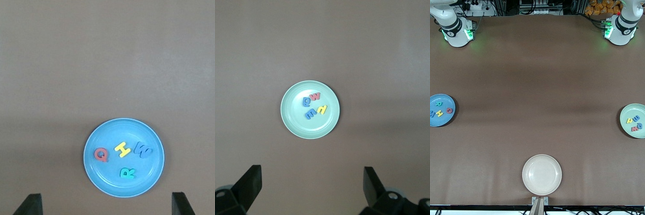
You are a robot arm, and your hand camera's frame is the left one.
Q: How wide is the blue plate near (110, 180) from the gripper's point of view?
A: 20.0 centimetres
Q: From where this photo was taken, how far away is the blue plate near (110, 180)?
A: 63.3 centimetres
